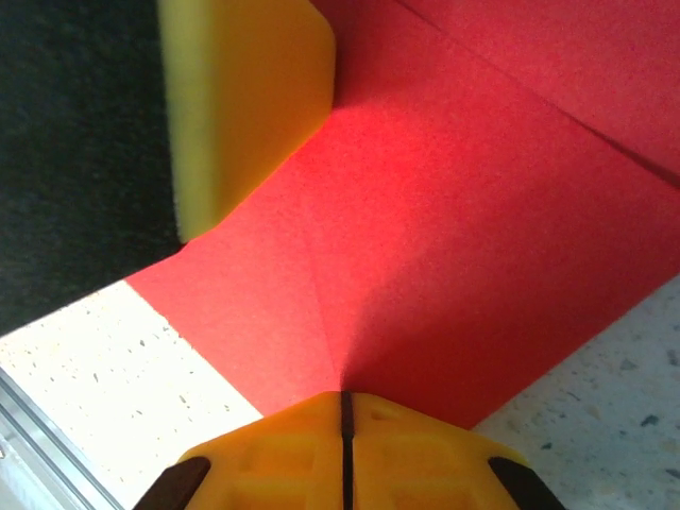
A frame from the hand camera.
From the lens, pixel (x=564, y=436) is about 0.07 m away.
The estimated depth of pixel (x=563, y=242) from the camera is 0.06 m.
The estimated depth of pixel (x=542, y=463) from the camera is 0.07 m.
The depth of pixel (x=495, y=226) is 0.07 m.
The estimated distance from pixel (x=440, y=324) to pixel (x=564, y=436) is 0.03 m.
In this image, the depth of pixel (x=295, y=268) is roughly 0.09 m.
